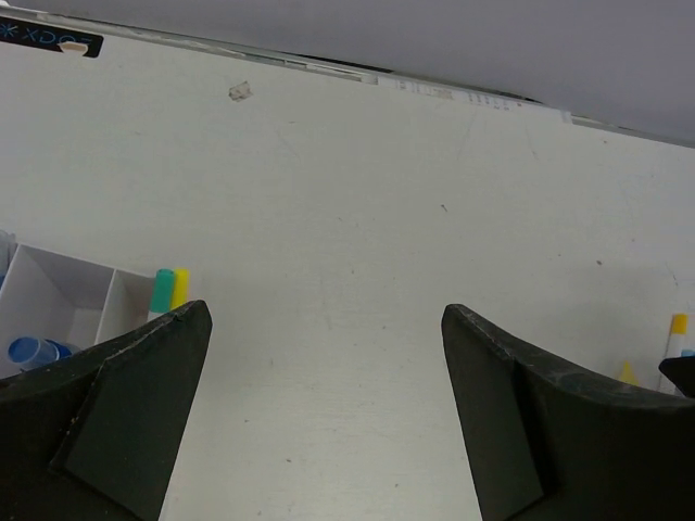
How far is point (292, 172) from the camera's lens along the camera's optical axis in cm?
45.9

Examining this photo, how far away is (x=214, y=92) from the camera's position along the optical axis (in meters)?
0.475

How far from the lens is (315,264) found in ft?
1.387

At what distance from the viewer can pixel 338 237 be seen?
0.441m

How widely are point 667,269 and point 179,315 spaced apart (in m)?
0.614

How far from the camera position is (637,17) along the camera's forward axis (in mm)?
498

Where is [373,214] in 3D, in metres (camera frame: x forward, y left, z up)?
(0.461, -0.036, 0.054)

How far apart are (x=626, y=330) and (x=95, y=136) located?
60.8cm

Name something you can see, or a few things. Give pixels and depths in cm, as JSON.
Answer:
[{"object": "blue cap", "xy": [28, 351], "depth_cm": 21.8}, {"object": "white divided tray", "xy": [65, 293], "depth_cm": 32.3}]

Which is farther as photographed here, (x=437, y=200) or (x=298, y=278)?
(x=437, y=200)

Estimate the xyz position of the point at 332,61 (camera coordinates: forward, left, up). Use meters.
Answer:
(0.563, 0.009, 0.270)

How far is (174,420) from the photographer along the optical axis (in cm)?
12.1

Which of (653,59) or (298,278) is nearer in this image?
(298,278)

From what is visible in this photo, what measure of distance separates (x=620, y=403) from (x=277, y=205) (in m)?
0.400

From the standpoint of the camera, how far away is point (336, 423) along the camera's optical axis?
1.210 ft

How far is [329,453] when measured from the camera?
35.8 centimetres

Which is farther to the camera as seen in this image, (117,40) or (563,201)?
(563,201)

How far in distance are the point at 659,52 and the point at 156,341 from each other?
696 millimetres
